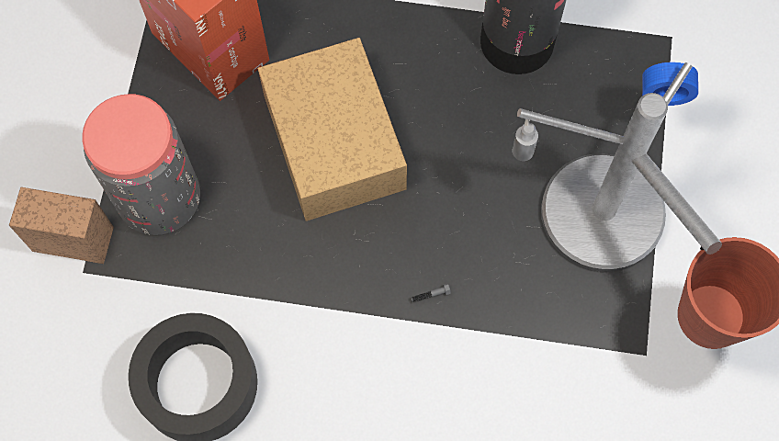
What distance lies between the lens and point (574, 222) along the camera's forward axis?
1.136 m

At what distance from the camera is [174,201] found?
1.089 meters

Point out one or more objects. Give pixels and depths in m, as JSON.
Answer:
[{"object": "plug", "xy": [524, 142], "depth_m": 0.984}]

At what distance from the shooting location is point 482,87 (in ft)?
3.941

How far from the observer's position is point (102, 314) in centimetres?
112.2

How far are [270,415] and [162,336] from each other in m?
0.123

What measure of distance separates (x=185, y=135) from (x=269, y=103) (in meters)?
0.110

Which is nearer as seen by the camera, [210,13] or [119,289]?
[210,13]

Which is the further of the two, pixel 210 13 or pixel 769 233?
pixel 769 233

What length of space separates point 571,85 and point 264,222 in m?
0.340

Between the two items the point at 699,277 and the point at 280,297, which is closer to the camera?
the point at 699,277

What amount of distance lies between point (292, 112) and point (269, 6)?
0.167 metres

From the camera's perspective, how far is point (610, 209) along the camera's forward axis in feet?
3.631

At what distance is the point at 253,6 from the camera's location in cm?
110.5

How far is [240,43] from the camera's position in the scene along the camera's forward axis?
113.9 cm

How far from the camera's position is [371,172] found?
3.616 feet

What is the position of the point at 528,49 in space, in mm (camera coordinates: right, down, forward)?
(136, -167, 1156)

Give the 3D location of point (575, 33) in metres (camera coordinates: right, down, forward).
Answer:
(0.192, -0.193, 1.222)
